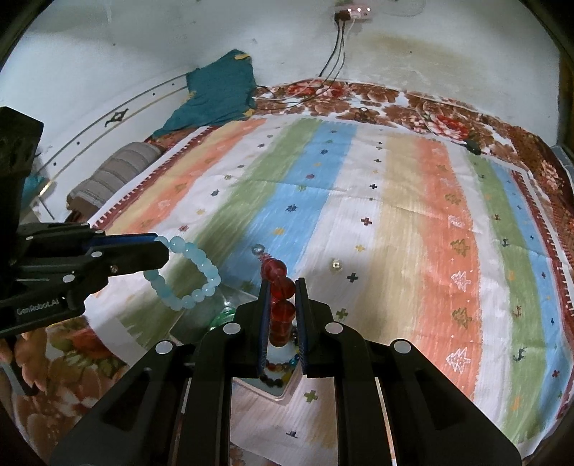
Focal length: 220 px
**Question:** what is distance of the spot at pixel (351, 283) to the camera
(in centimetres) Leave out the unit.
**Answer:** 30.0

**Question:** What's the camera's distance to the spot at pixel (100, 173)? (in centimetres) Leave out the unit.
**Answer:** 55.4

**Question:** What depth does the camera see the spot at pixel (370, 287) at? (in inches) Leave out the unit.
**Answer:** 11.5

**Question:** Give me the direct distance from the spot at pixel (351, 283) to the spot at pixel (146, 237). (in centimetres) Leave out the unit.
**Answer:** 26.3

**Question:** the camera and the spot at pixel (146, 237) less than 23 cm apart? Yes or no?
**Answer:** Yes.

